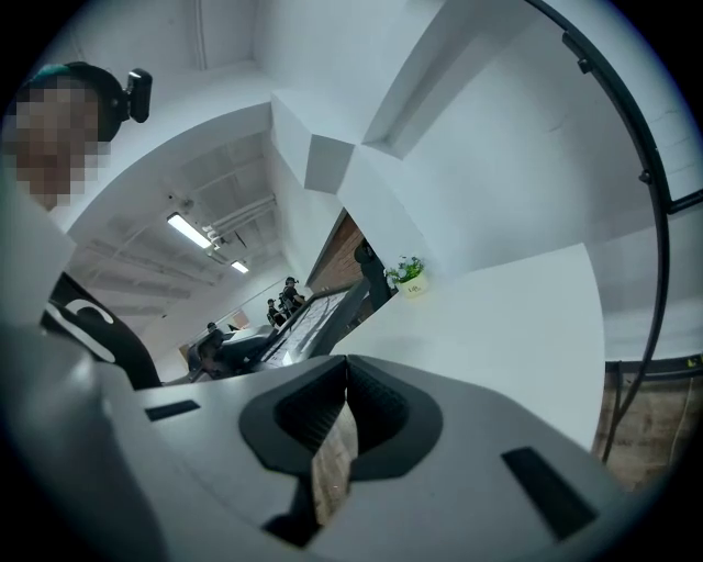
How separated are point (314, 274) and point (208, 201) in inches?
96.41

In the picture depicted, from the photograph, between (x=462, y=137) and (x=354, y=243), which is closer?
(x=462, y=137)

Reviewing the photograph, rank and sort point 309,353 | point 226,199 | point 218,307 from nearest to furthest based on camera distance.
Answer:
1. point 309,353
2. point 226,199
3. point 218,307

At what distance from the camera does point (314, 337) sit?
0.154 metres

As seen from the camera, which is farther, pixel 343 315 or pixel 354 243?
pixel 354 243

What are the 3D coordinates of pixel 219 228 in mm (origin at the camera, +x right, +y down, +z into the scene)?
(-2109, -763, 2181)

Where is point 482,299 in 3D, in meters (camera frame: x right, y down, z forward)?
(0.348, 0.060, 0.373)

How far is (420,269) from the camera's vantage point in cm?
65.2

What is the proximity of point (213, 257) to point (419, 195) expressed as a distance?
3.829 meters

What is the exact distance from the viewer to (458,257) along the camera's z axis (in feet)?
2.320

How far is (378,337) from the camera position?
1.841 feet

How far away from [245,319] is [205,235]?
3.199 meters

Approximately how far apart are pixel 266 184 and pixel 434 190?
9.250ft

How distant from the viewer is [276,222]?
3464mm

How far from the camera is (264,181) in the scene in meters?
2.344

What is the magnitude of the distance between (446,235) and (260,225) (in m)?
3.773

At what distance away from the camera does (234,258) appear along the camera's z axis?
11.886 feet

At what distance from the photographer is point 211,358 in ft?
0.558

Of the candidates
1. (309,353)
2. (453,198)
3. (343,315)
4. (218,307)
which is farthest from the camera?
(218,307)

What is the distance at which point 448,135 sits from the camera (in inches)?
17.71

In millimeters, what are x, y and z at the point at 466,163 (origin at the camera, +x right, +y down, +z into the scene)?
(418, -416, 465)

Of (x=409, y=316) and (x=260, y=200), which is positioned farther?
(x=260, y=200)

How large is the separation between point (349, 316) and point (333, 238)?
5.713ft
